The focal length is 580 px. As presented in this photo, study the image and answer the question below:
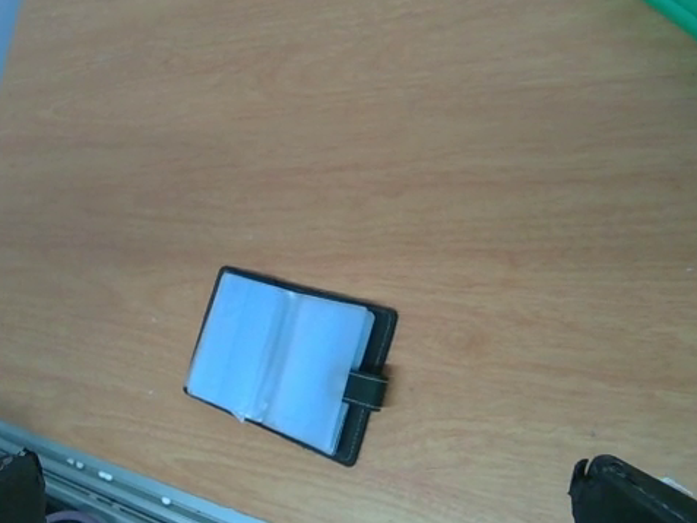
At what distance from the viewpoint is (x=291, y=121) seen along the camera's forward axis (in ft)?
1.497

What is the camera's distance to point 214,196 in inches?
18.73

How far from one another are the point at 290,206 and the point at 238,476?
0.202 meters

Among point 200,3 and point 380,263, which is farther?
point 200,3

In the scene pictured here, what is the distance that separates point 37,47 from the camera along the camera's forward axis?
26.40 inches

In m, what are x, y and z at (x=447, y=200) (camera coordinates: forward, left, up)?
(0.379, -0.063, 0.039)

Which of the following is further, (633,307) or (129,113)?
(129,113)

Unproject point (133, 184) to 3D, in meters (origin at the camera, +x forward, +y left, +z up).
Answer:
(0.528, 0.202, 0.072)

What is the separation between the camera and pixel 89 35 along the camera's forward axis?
24.41 inches

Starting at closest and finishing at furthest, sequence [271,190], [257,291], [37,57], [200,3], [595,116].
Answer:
[595,116], [257,291], [271,190], [200,3], [37,57]

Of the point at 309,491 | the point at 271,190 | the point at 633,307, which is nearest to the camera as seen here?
the point at 633,307

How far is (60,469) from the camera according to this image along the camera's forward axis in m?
0.489

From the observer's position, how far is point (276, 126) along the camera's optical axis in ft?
1.518

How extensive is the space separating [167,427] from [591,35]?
402mm

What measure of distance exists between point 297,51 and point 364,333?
24.5cm

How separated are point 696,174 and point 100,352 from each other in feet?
1.514

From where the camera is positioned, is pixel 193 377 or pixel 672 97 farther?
pixel 193 377

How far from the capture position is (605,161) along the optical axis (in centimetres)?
34.1

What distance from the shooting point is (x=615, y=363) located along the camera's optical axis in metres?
0.313

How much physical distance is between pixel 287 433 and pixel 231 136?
250mm

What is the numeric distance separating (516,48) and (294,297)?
0.720ft

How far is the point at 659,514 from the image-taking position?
0.074 meters

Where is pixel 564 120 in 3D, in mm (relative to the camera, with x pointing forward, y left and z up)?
(357, -129, 84)
